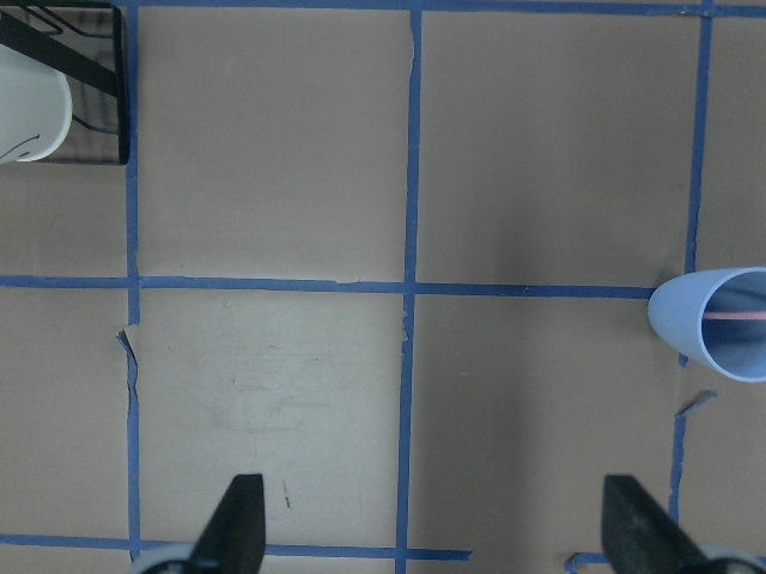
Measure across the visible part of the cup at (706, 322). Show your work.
Actual span ≈ 7.1 cm
Endpoints: (706, 270), (706, 365)
Apparent span = 365 − 270 = 95 px
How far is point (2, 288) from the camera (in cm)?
48.4
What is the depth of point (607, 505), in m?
0.142
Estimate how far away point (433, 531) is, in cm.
49.4
